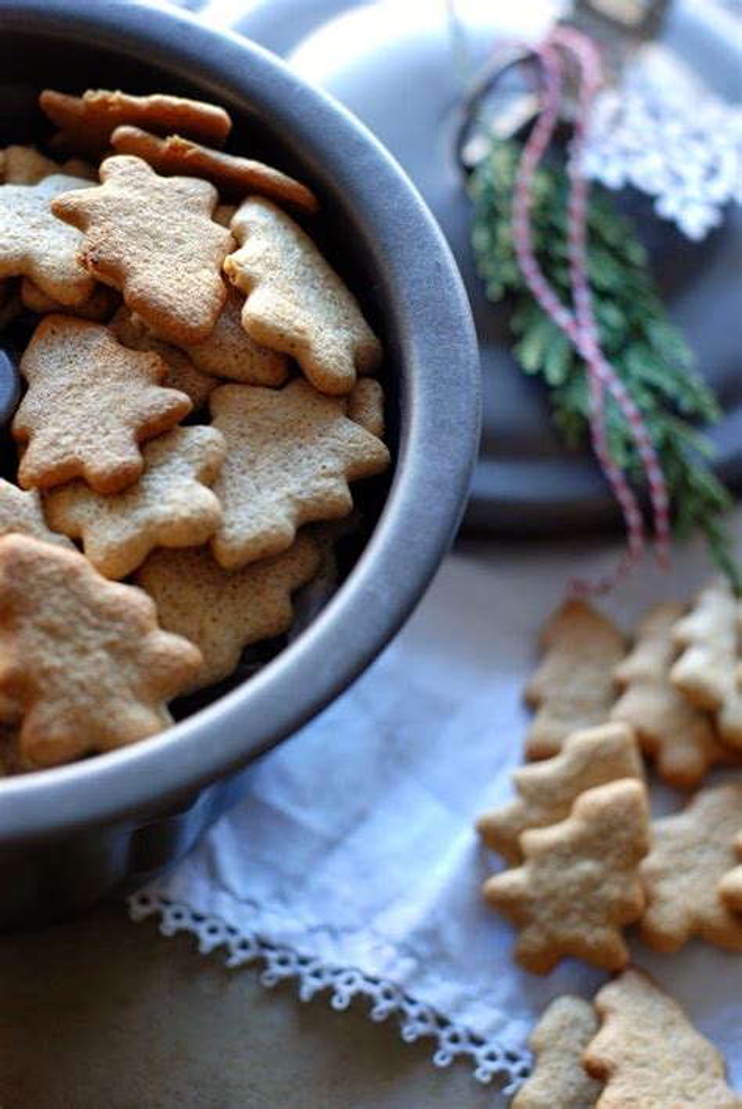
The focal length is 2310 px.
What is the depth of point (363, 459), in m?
0.641
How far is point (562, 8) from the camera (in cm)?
87.9
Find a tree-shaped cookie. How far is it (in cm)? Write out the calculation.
Location: (213, 168)
Edge pixels: (111, 135), (316, 202)
Size in the image = sqrt((316 - 111)**2 + (202 - 135)**2) = 216 px
True size ~ 6.2 cm
Distance from the camera = focal length * true size / size in the image = 2310 * 6.2 / 216 = 66.3 cm
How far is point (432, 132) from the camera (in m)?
0.824
